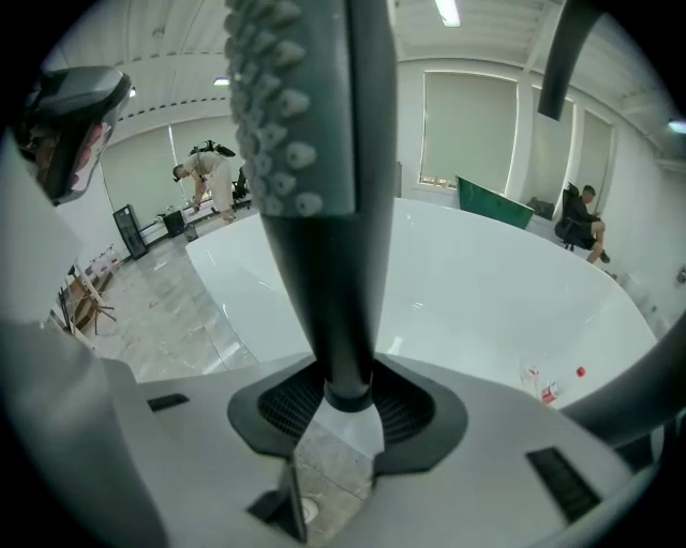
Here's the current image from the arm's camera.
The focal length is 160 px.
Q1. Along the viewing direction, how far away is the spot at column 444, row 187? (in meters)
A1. 2.667 meters

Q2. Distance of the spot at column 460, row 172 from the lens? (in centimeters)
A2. 238.8 centimeters

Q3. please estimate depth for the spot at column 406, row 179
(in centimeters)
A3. 300.7 centimeters

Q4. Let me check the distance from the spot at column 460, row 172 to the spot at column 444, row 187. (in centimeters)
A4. 43.0 centimeters

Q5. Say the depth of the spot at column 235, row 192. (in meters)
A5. 3.352 meters

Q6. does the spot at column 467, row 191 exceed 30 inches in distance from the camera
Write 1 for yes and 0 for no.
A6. 1

